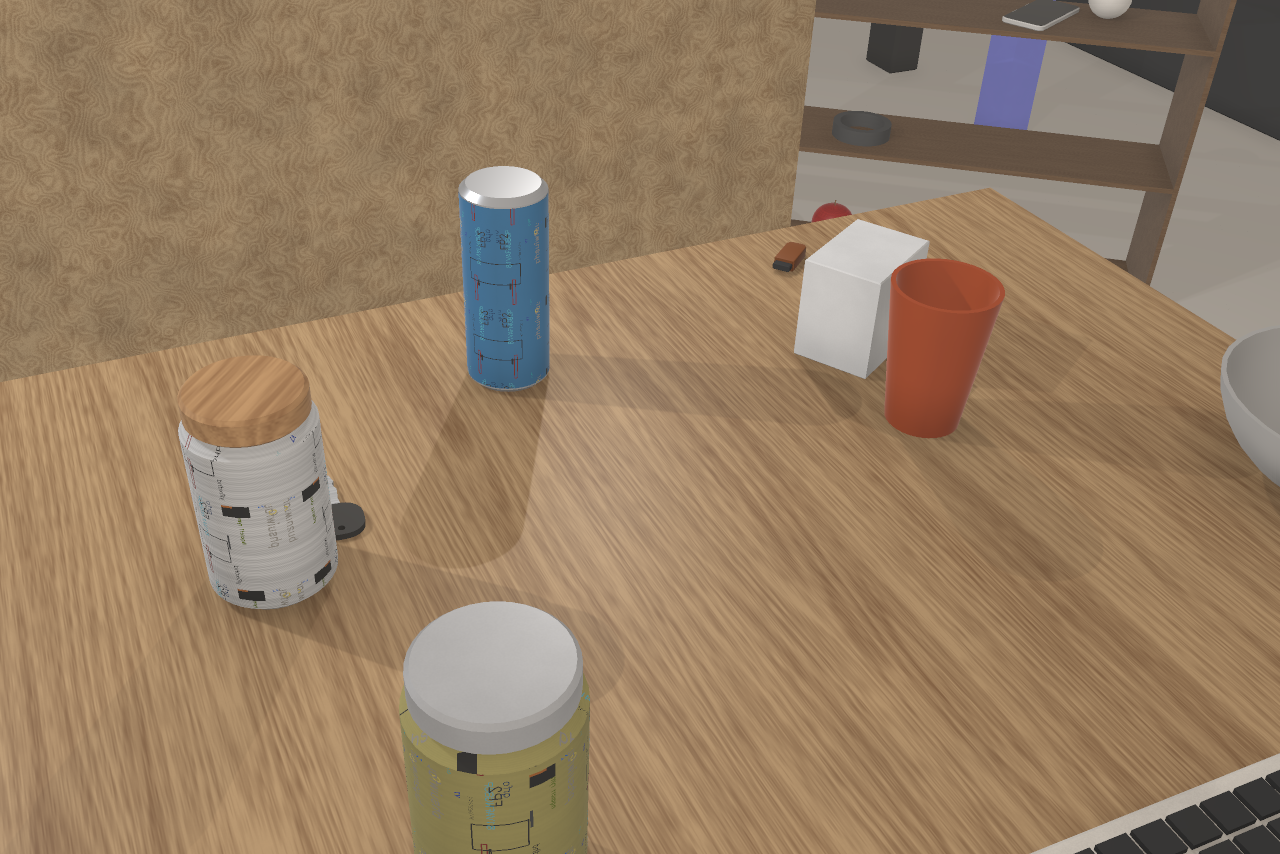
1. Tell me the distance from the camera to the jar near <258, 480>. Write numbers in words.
Fifty-nine centimetres
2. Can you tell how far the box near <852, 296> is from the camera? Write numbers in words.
Eighty-one centimetres
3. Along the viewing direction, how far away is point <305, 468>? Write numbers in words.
Sixty centimetres
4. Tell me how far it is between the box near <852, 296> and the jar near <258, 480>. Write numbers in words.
Forty centimetres
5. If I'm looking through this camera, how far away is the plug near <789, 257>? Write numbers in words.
Ninety-five centimetres
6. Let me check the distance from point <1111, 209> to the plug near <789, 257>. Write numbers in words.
One hundred seventy-nine centimetres
